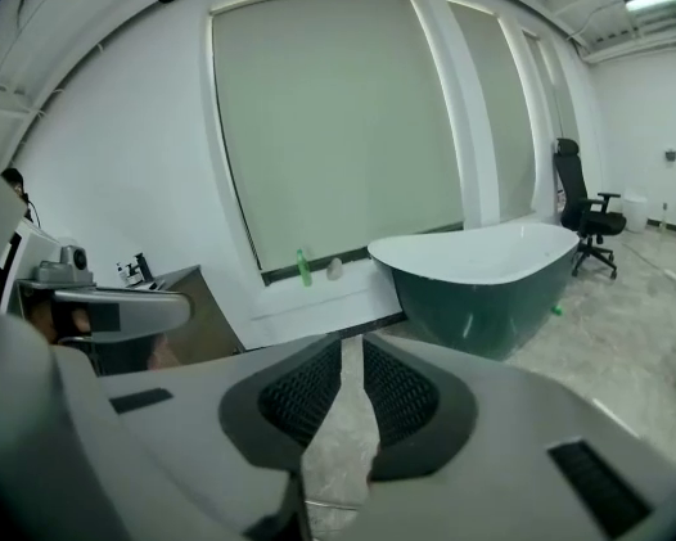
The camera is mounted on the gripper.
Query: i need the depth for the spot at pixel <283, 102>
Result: That's 91.3 cm.
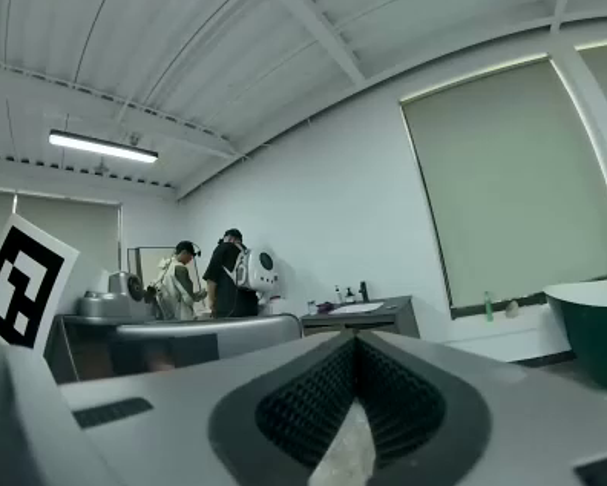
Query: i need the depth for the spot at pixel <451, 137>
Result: That's 166.7 cm.
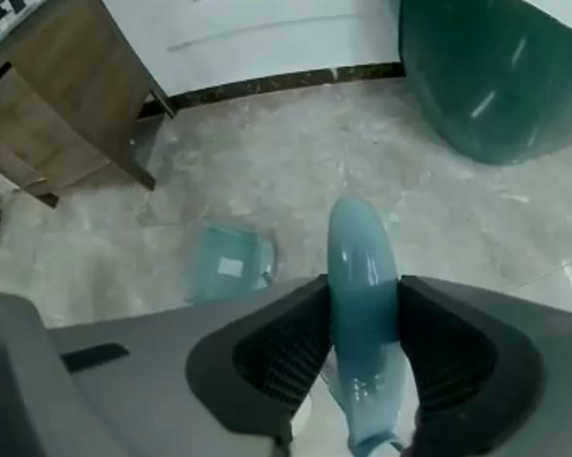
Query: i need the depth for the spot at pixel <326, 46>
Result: That's 83.5 cm.
